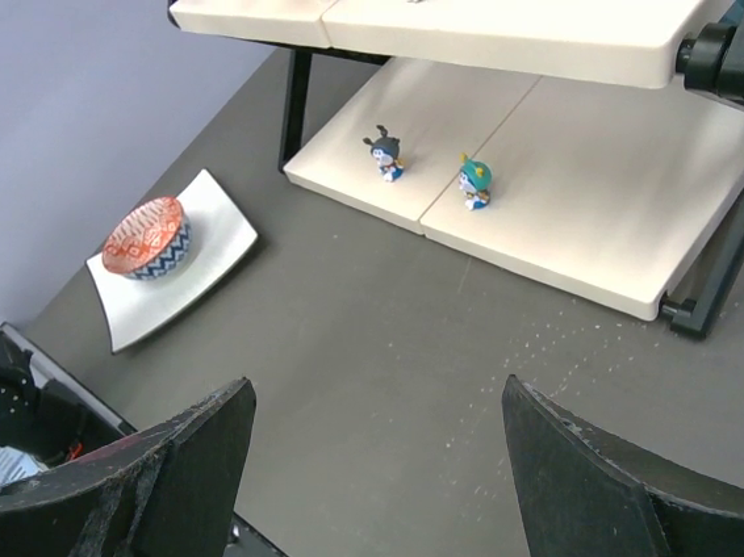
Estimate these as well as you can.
Operator: Check whether the teal-headed toy at pixel 476,176 measures more than 6 centimetres from side to side. Return a boolean.
Robot: False
